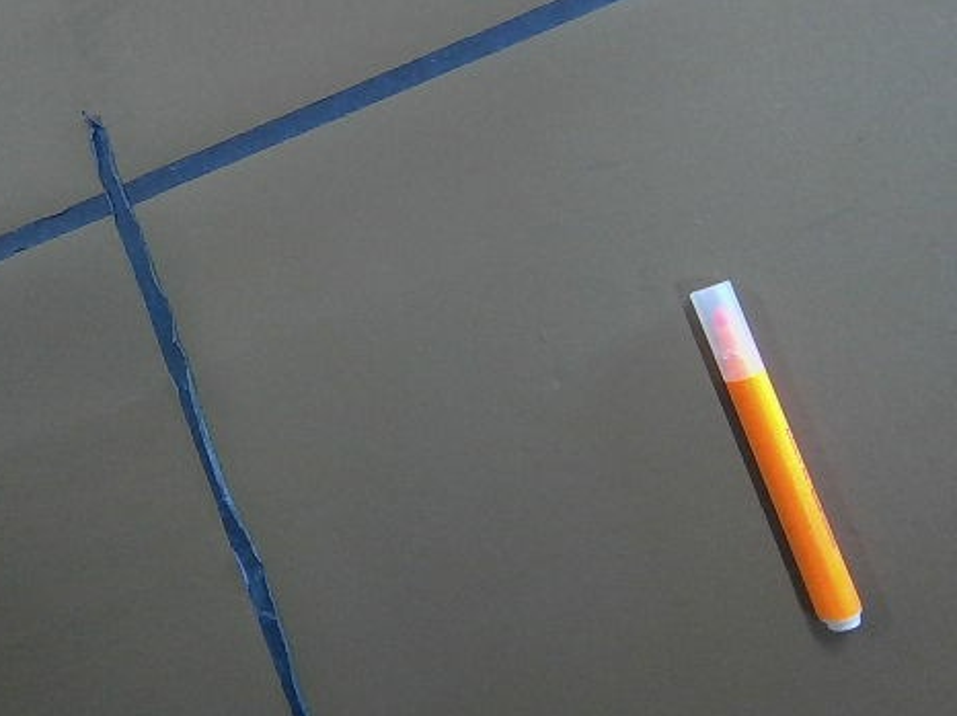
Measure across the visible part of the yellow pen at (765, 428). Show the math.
True span ≈ 13.3 cm
Opposite edges: (708, 288), (848, 630)
Apparent span = √((848 − 708)² + (630 − 288)²) = 370 px
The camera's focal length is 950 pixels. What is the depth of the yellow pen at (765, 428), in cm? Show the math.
Distance = focal length × true span ÷ apparent span = 950 × 13.3 ÷ 370 = 34.1 cm
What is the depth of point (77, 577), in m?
0.39
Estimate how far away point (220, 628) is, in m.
0.38
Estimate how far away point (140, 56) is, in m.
0.40
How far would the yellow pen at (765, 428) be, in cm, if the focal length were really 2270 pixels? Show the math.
Distance = focal length × true span ÷ apparent span = 2270 × 13.3 ÷ 370 = 81.6 cm
